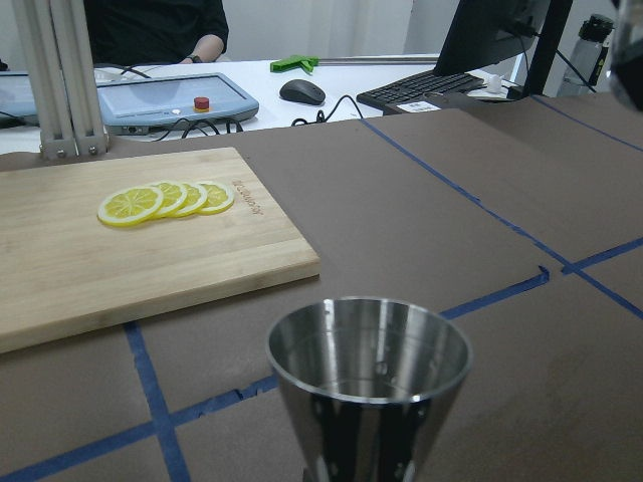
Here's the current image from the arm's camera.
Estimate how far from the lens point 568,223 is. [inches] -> roughly 20.9 in
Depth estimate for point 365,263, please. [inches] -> roughly 17.0 in
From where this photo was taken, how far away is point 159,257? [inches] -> roughly 15.1 in
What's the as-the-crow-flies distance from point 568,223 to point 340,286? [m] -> roughly 0.301 m
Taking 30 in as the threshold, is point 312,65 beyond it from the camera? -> yep
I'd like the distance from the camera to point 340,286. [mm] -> roughly 403 mm
